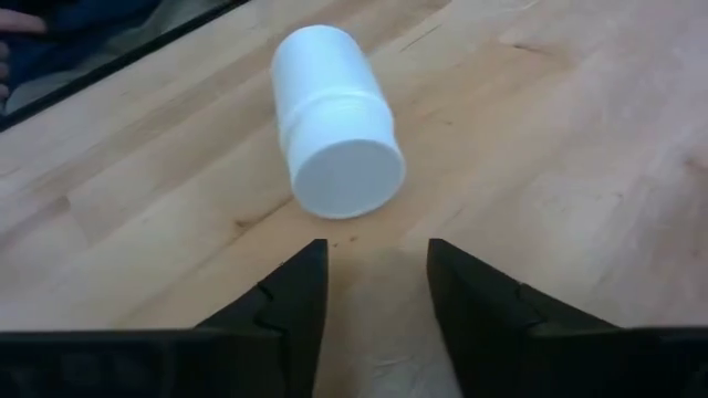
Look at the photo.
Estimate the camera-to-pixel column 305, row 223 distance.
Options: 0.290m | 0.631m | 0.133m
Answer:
0.133m
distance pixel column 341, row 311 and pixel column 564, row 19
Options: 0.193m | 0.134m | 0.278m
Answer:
0.193m
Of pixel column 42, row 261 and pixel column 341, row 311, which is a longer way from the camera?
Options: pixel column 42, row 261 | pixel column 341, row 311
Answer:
pixel column 42, row 261
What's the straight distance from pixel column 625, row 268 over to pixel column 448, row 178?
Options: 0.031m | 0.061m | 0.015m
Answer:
0.061m
